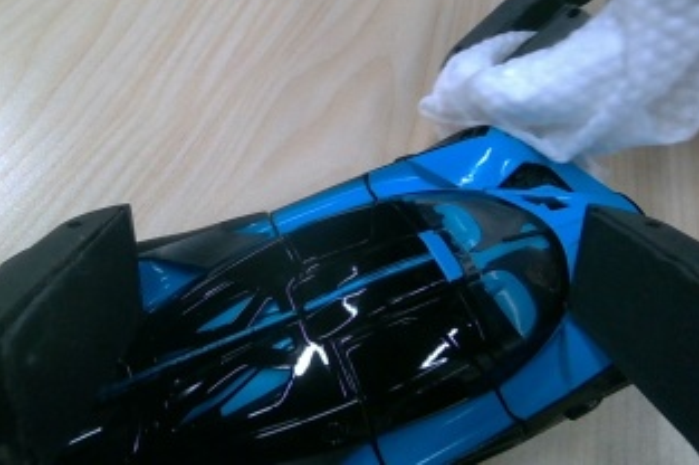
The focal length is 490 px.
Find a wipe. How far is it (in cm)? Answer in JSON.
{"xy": [604, 63], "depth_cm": 11.0}
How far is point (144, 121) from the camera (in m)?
0.16
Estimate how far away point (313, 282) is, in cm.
9.1
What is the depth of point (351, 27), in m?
0.19
